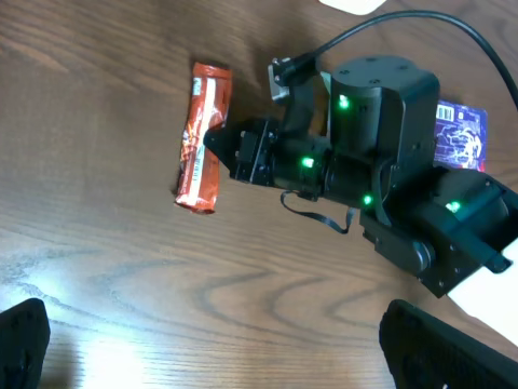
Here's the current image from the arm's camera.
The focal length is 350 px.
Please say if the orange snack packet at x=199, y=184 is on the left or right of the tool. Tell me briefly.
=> Left, judging by the image.
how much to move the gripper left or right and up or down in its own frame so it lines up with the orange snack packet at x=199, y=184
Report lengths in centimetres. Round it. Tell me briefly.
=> Go 1 centimeter left and 9 centimeters down.
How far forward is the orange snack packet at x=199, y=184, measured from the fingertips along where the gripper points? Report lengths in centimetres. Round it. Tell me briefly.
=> 30 centimeters forward.
